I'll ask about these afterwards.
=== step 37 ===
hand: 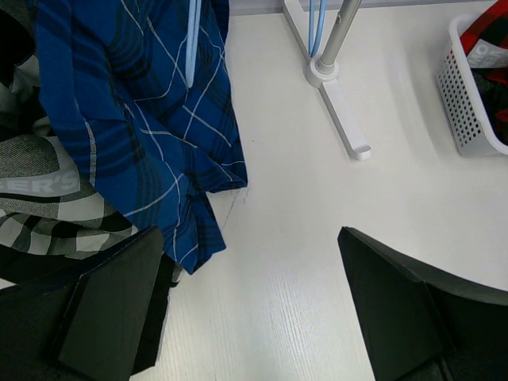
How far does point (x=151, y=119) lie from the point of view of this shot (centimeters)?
31.2 cm.
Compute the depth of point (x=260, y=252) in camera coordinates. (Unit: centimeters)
47.8 cm.
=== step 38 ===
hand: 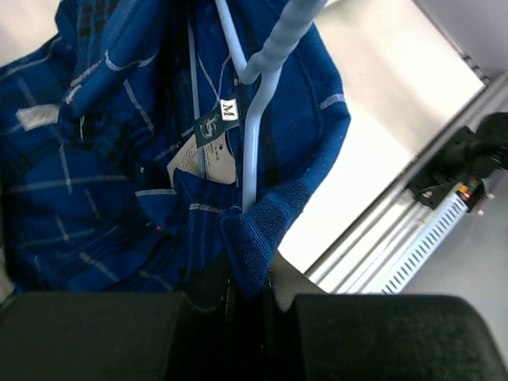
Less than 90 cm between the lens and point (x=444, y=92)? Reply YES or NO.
YES.
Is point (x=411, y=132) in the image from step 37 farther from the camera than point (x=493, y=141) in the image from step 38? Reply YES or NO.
YES.
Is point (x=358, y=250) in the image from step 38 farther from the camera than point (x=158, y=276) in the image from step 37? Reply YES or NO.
YES.
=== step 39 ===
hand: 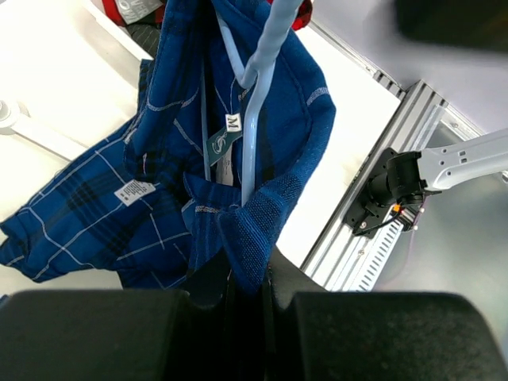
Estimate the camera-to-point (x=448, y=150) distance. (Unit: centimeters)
45.3 cm.
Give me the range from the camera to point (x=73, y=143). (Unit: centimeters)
49.8 cm.
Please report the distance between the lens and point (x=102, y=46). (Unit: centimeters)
56.5 cm.
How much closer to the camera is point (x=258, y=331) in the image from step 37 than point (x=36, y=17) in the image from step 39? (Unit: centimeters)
10.4 cm.
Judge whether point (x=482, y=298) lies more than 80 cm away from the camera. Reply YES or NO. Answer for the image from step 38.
NO.
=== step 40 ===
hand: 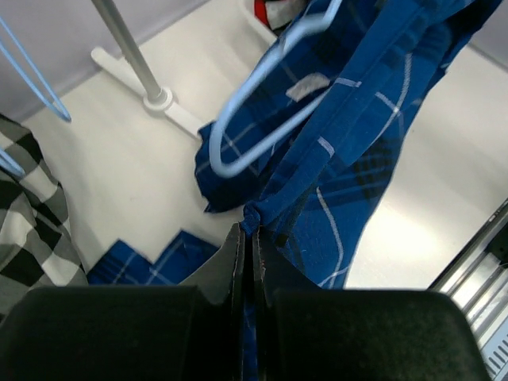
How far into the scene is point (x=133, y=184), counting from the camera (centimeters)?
53.8 cm.
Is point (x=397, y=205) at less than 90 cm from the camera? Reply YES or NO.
YES.
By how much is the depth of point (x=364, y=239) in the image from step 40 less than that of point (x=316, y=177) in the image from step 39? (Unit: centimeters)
11.5 cm.
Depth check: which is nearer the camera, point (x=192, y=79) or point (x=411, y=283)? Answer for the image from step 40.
Point (x=411, y=283).
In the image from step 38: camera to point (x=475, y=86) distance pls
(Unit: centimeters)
65.8 cm.
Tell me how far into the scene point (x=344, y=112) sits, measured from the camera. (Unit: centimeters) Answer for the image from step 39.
66.1 cm.
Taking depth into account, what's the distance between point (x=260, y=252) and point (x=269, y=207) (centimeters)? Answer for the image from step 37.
7.4 cm.
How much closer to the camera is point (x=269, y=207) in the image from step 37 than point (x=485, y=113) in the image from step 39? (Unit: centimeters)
19.6 cm.
